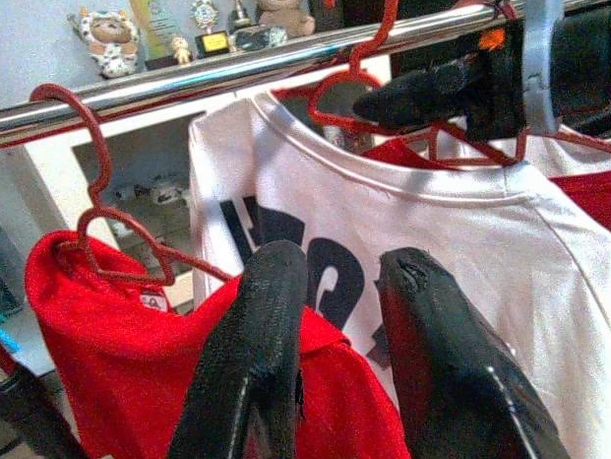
**The spot at pixel <436, 324> vs the spot at pixel <260, 134>: is the first one farther from the camera? Reply YES or NO.**
NO

**Taking depth into account, what's the distance between the spot at pixel <260, 134> and the spot at pixel <11, 414>, in centimeters?**
Just about 29.2 cm.

**Of the spot at pixel <389, 267> and the spot at pixel <122, 26>, which one is farther from the camera?**
My answer is the spot at pixel <122, 26>.

**How far is the spot at pixel <541, 95> from me, looking through this camera, in centimeters?**
Its depth is about 20.1 cm.

**Can you tell how far the spot at pixel <11, 414> is from the camera, in centimeters?**
About 29.6 cm from the camera.

